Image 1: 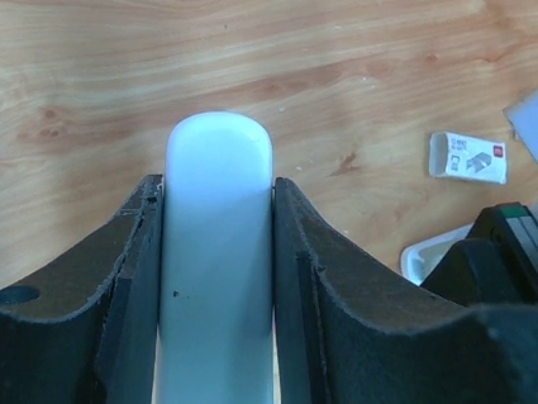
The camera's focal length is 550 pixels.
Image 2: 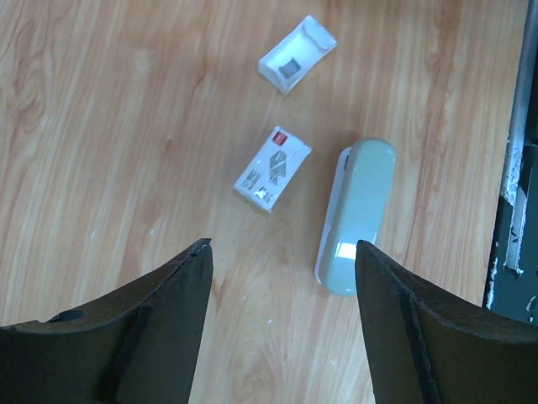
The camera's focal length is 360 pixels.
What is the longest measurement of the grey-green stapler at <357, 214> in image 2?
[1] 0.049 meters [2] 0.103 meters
[2] 0.103 meters

